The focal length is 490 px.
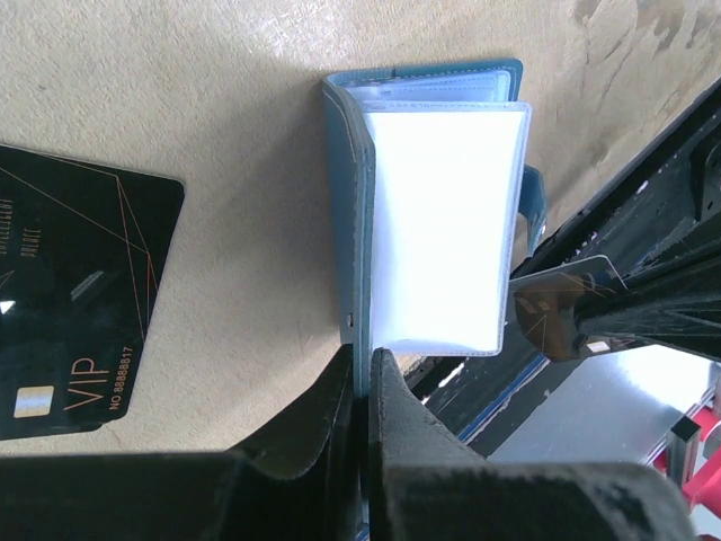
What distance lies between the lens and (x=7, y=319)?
0.438 feet

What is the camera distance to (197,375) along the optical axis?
0.177m

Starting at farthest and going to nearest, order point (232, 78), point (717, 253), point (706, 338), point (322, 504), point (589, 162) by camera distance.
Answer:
point (589, 162)
point (706, 338)
point (717, 253)
point (232, 78)
point (322, 504)

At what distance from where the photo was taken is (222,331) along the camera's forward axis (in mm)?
173

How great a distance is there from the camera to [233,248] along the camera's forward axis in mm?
159

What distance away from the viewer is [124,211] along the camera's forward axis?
0.444 ft

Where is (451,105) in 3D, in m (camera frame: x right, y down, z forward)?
(0.029, -0.053, 0.154)

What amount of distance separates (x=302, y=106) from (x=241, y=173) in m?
0.027

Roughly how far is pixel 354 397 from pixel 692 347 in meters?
0.161

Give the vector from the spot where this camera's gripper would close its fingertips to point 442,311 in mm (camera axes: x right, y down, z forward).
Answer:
(28, -11, 27)

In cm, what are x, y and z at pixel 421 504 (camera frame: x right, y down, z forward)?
(0.4, 1.5, 3.1)

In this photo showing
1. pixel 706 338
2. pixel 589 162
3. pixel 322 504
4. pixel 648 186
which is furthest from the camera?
pixel 648 186

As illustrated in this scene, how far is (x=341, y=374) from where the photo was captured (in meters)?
0.112

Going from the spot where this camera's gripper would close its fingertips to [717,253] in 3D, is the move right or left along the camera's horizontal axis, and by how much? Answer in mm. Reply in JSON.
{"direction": "right", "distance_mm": 125}

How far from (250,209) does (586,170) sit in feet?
0.582

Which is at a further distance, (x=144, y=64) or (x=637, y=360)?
(x=637, y=360)

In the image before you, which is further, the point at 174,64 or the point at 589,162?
the point at 589,162

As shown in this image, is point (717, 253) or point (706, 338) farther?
point (706, 338)

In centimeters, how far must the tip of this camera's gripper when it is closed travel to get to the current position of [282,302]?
4.7

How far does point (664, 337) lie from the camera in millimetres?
193

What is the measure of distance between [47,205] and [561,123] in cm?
19.8

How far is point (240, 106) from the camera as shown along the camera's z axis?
0.453 feet

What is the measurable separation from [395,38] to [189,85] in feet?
0.213

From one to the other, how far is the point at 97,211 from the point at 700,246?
0.197m

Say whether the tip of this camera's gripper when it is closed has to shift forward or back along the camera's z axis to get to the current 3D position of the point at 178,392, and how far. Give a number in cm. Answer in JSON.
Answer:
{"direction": "forward", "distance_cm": 2.8}

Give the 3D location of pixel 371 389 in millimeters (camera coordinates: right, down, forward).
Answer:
(2, 26, 106)

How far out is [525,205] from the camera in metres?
0.202
